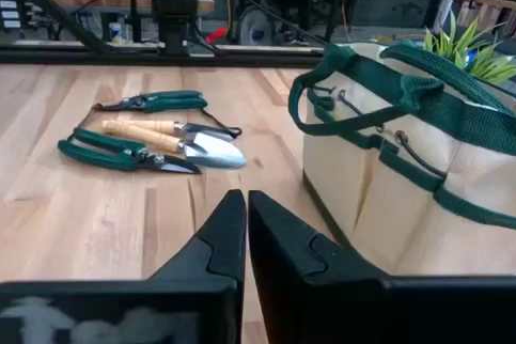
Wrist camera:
If the next step is grabbing the small green leafy plant at (490, 67), which way, right or left in the camera image, should the gripper head? right
If an ultrasonic sensor beside the lens pinged both, which echo would return first: the small green leafy plant at (490, 67) or the thin dark strap at (234, 130)? the small green leafy plant
Suppose the camera were aimed squarely at the small green leafy plant at (490, 67). Which way, right or left, should it pan to center the thin dark strap at (234, 130)? left
If you slide a card upward over the picture from the bottom, which of the thin dark strap at (234, 130) or the small green leafy plant at (490, 67) disappears later? the small green leafy plant
If y grows downward from the top of the photo, does the thin dark strap at (234, 130) have a smaller y than the small green leafy plant at (490, 67)? no
If a background remover erased everything farther away than the nearer of the small green leafy plant at (490, 67) and the thin dark strap at (234, 130), would the small green leafy plant at (490, 67) survive? yes
